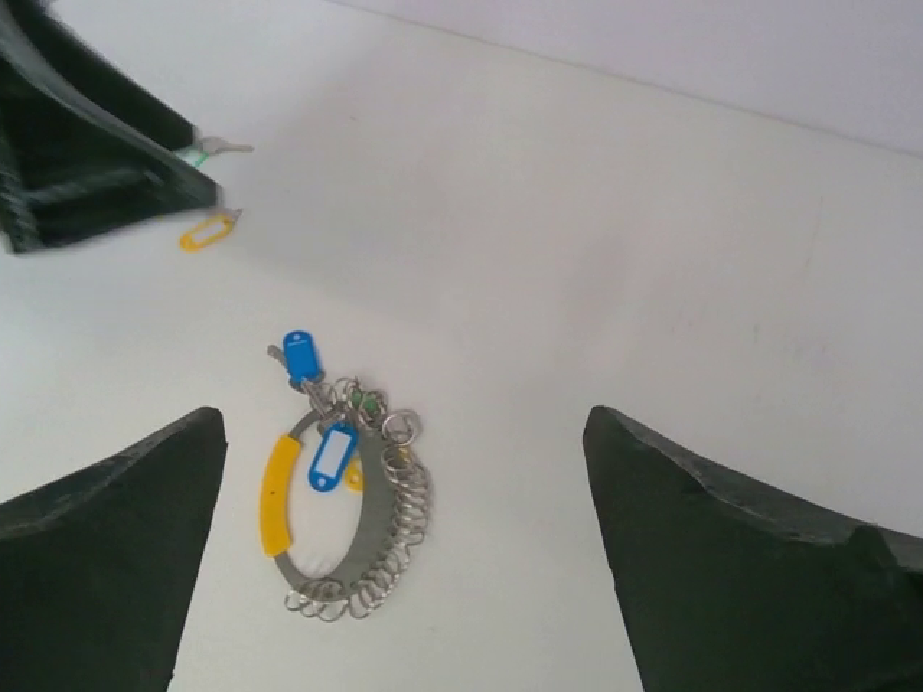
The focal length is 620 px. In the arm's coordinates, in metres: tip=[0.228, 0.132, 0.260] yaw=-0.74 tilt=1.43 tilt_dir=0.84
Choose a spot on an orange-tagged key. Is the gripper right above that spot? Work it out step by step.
Orange-tagged key: pixel (204, 232)
Going straight down, the gripper lands at: (428, 597)
Offset right in the image ≈ -0.189 m
Offset up in the image ≈ 0.301 m
Image right, in the arm's axes = (cos(yaw), sin(yaw)) = (cos(-0.74), sin(-0.74)) = (0.738, -0.674)
Image up, in the arm's axes = (-sin(yaw), cos(yaw)) = (0.674, 0.738)
Move = offset right * image right + offset up * image up = -0.189 * (0.738, -0.674) + 0.301 * (0.674, 0.738) = (0.063, 0.350) m
Goal = tip + move = (0.228, 0.132) + (0.063, 0.350) = (0.291, 0.482) m
Length of the move = sqrt(0.063^2 + 0.350^2) = 0.356 m
Lined up (within 0.02 m)? 0.356 >= 0.02, so no
